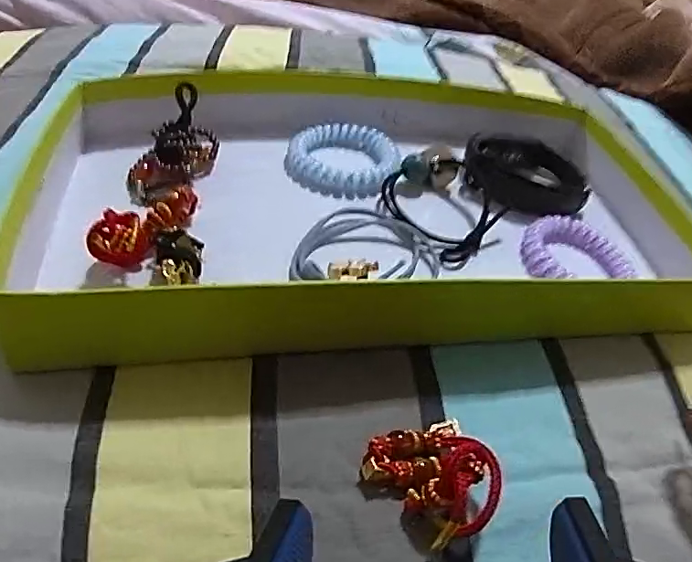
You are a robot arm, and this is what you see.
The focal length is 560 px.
Estimate, in the real 3D scene, the distance from pixel column 299, row 356 to pixel column 52, row 468.
8.4 cm.
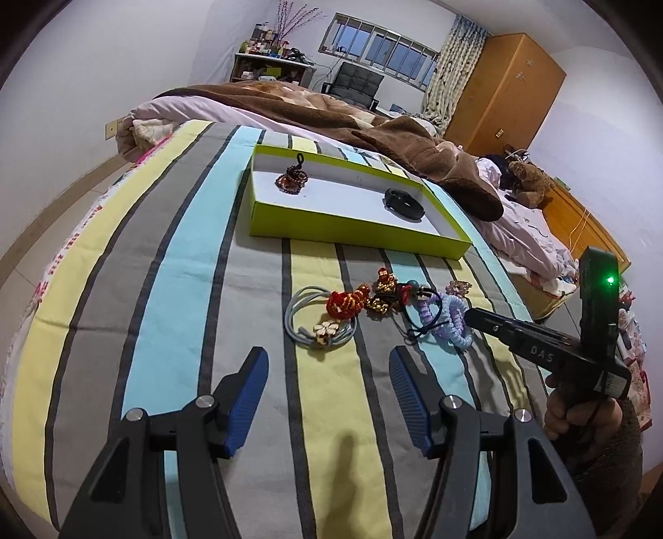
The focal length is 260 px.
Estimate, in the real 3D scene, the distance from pixel column 506, row 182 to pixel column 200, row 258.
183.6 cm.
